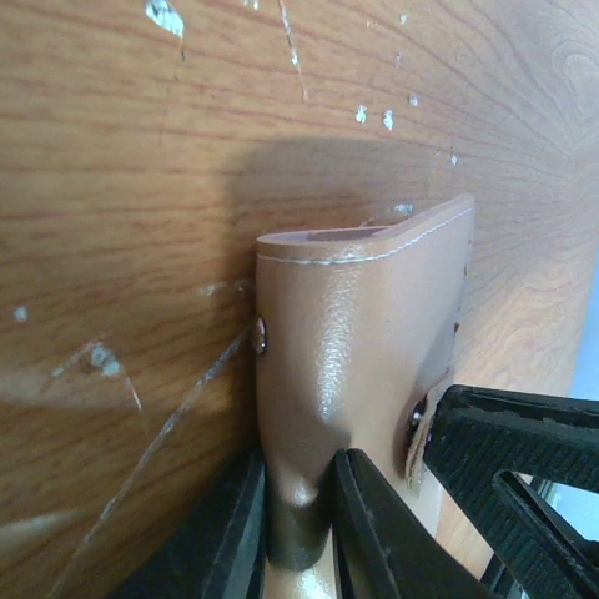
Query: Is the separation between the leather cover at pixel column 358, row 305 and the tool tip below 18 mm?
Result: no
